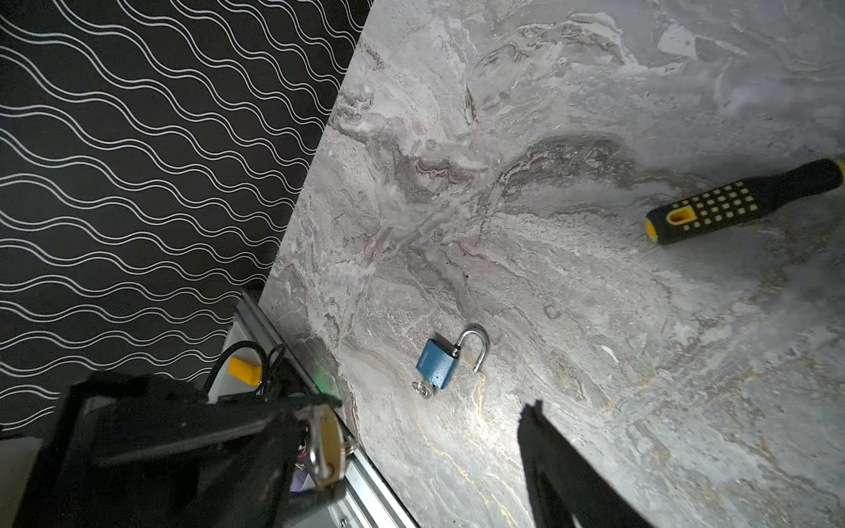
Lateral shift needed to align the end effector with the blue padlock at pixel (438, 360) (m)? Digits only. Use signs: + is right.
0.035
I'd like the distance from the camera to the blue padlock at pixel (438, 360). Answer in m. Digits only.
0.310
